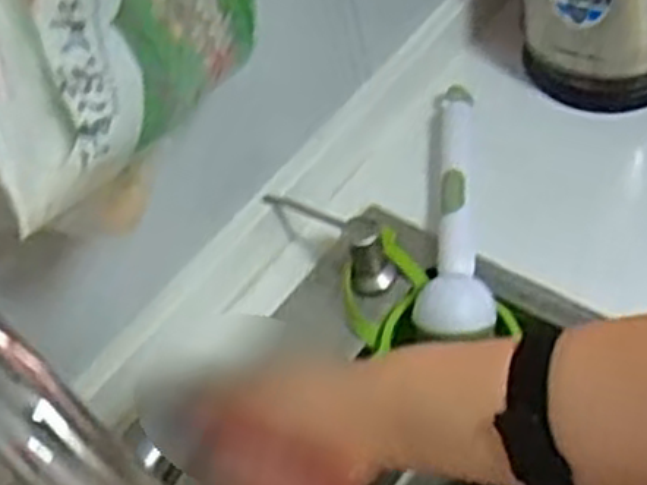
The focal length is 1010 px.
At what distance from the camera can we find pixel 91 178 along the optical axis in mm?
463

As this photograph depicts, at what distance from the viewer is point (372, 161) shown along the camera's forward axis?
0.884m

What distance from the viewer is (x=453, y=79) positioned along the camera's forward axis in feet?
2.877

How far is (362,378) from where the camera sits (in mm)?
520

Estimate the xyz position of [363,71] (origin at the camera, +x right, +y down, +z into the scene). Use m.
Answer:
(0.034, -0.143, 0.844)

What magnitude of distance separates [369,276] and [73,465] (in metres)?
0.475

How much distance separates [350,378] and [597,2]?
1.307ft

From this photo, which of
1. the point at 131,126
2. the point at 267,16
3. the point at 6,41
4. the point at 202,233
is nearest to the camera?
the point at 6,41

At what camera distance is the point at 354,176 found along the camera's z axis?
881 millimetres

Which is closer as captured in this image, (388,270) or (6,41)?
(6,41)

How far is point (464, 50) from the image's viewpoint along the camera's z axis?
0.881m

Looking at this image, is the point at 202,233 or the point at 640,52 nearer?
the point at 640,52

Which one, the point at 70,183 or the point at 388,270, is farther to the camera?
the point at 388,270

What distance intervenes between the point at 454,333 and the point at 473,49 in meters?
0.300

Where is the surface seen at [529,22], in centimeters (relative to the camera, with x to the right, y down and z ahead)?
(16.5, -17.8, 79.8)

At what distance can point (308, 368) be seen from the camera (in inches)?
20.87

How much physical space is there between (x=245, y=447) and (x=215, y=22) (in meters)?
0.225

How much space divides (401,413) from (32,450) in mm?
232

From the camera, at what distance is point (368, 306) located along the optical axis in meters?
0.777

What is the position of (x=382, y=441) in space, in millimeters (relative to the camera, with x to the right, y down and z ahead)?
(31, 99, 514)

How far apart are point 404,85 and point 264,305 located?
0.223 metres

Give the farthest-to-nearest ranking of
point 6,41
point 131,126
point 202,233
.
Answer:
point 202,233 > point 131,126 > point 6,41

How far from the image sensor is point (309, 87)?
0.828 meters
